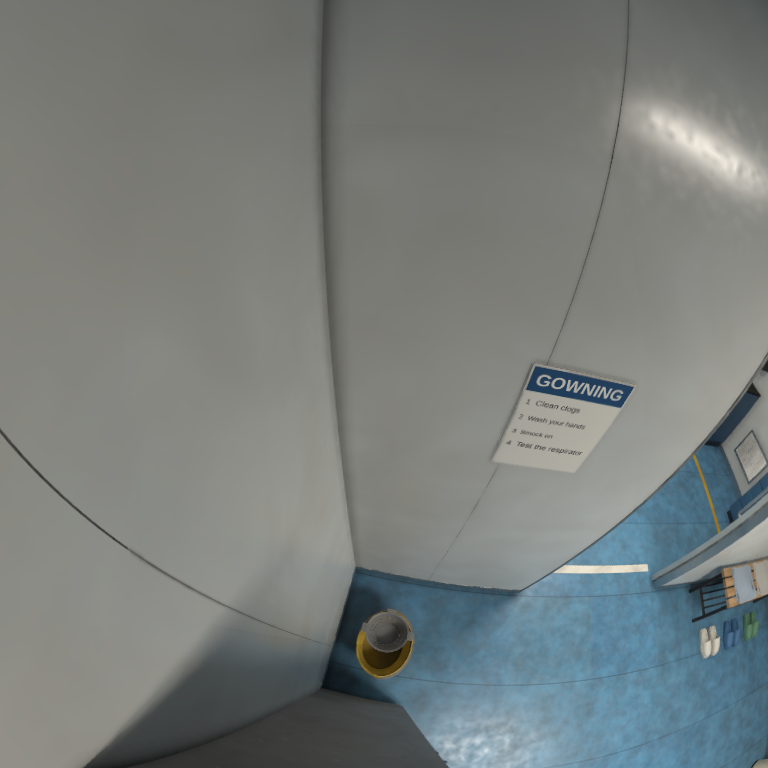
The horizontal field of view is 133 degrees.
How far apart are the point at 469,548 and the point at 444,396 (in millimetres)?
914

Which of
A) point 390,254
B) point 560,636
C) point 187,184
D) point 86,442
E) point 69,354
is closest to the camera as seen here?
point 69,354

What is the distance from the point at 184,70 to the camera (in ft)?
0.471

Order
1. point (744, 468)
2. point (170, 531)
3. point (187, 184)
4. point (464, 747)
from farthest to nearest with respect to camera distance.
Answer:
point (744, 468) > point (464, 747) > point (170, 531) > point (187, 184)

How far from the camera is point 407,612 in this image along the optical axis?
163.3 centimetres

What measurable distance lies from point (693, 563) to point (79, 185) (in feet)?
9.229

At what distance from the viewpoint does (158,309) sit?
0.221m

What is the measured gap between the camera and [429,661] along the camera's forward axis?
1.402m

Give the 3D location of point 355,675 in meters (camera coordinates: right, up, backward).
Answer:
(-0.158, -1.615, -1.331)

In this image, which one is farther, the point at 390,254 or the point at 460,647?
the point at 460,647

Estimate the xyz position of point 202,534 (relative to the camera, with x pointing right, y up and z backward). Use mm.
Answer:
(-211, -175, -317)

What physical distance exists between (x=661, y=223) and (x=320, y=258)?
0.598 m

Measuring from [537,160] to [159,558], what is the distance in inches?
26.89

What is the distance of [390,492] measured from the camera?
41.92 inches

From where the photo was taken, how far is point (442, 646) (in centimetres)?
146.9

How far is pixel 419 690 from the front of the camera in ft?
4.158

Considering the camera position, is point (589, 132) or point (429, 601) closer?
point (589, 132)

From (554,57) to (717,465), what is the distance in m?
4.292

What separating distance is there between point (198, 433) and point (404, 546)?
1.325 meters

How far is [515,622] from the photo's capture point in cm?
155.0

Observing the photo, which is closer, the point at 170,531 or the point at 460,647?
the point at 170,531

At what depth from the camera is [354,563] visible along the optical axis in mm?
1741

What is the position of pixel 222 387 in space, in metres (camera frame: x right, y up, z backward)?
(-0.178, -0.004, -0.336)
